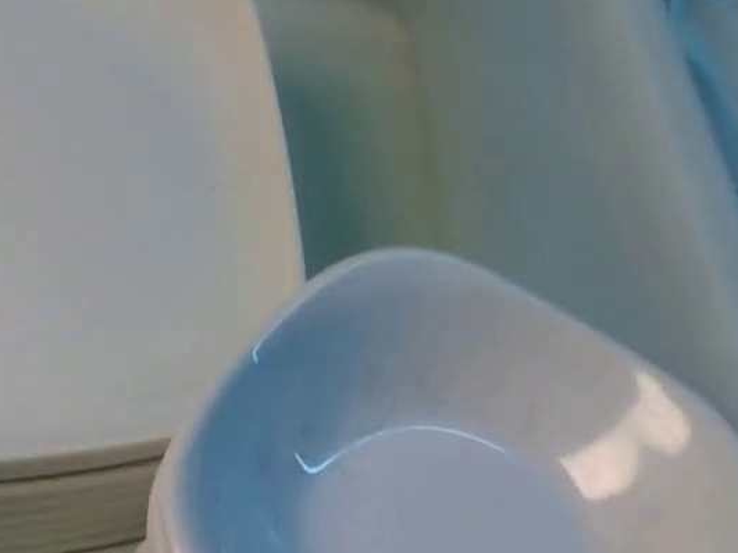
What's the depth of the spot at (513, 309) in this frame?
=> 31.3 centimeters
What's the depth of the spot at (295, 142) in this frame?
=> 53.8 centimeters
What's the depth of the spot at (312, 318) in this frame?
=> 30.1 centimeters
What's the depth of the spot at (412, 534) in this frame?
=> 29.9 centimeters
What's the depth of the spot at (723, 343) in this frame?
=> 31.7 centimeters
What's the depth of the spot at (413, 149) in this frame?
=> 55.6 centimeters
